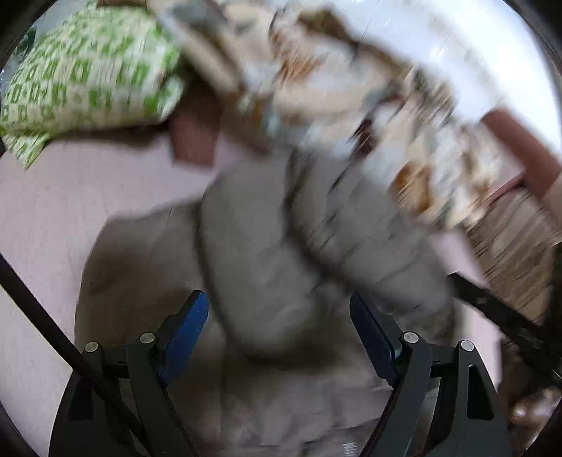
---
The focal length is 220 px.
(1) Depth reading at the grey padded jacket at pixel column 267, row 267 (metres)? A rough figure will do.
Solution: 0.15 metres
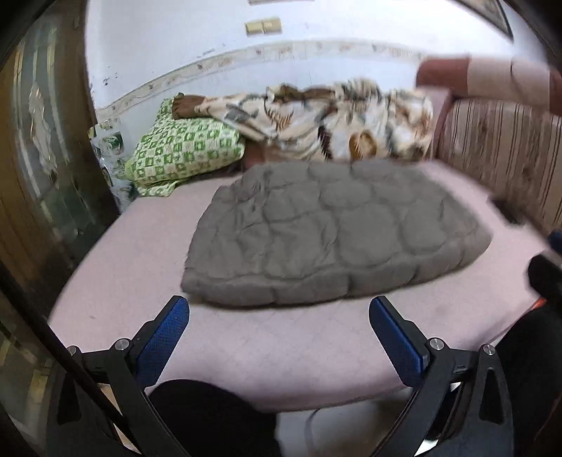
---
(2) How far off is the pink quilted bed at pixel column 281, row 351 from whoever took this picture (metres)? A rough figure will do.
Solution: 0.25 metres
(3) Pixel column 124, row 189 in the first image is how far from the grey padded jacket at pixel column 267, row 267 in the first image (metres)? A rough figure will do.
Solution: 0.25 metres
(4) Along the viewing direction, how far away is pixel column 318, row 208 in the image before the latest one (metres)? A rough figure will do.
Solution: 0.17 metres
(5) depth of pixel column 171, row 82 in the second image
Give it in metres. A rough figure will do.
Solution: 0.82 metres
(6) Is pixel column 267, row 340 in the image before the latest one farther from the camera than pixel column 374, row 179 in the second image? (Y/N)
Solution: N
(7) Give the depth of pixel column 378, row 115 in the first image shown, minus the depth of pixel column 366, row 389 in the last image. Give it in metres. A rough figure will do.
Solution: 0.10 metres
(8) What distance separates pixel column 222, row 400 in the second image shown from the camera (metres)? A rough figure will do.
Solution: 0.18 metres
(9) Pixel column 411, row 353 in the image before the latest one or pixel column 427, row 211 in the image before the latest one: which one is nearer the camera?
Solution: Pixel column 411, row 353 in the image before the latest one
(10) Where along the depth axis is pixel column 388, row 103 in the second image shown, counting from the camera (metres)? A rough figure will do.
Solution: 0.75 metres
